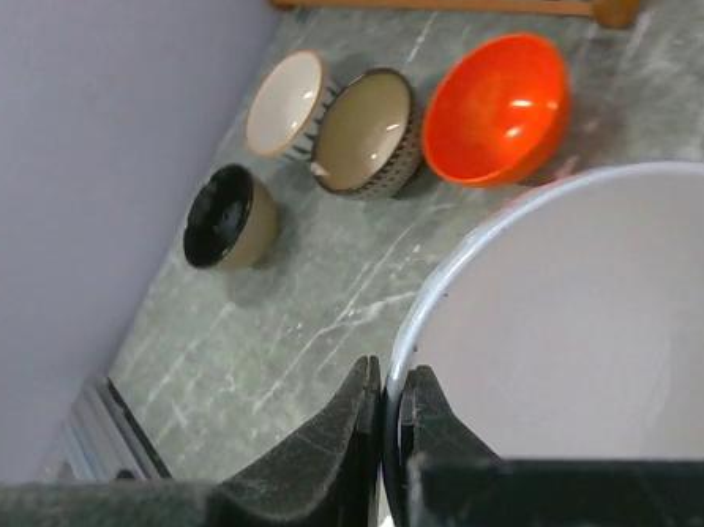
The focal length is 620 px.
* **viewer distance to the spot at (43, 455):** 863 millimetres
* **viewer distance to the spot at (655, 441):** 160 millimetres
* **viewer distance to the spot at (278, 415):** 563 millimetres
* **viewer distance to the spot at (415, 134):** 477 millimetres
* **viewer distance to the spot at (349, 235):** 573 millimetres
* **viewer distance to the spot at (580, 54):** 452 millimetres
